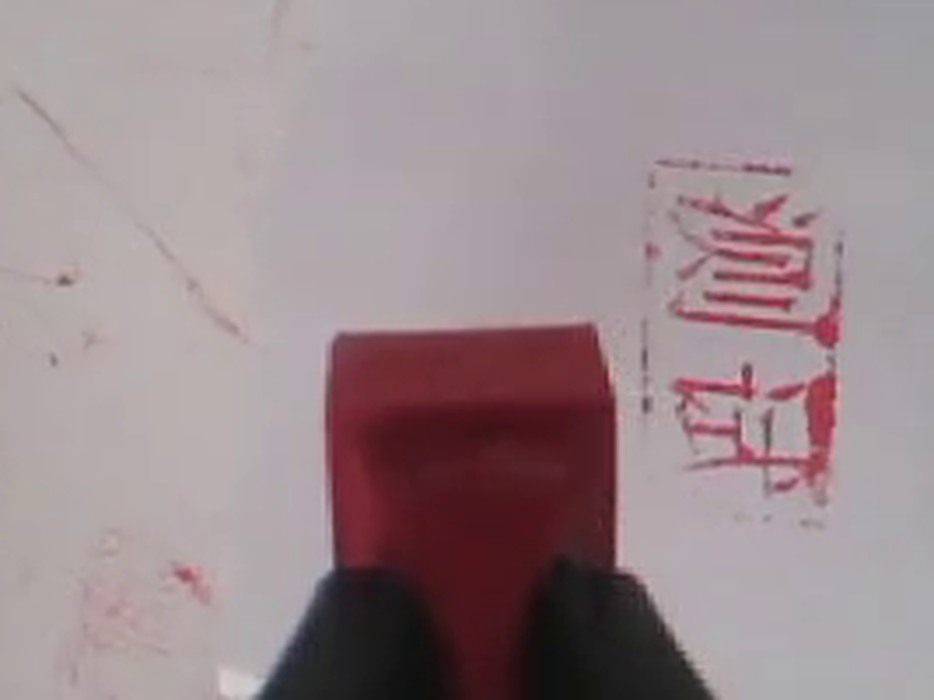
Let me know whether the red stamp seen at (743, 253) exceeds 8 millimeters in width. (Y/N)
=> Y.
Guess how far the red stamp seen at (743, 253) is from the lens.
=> Depth: 6.7 inches.
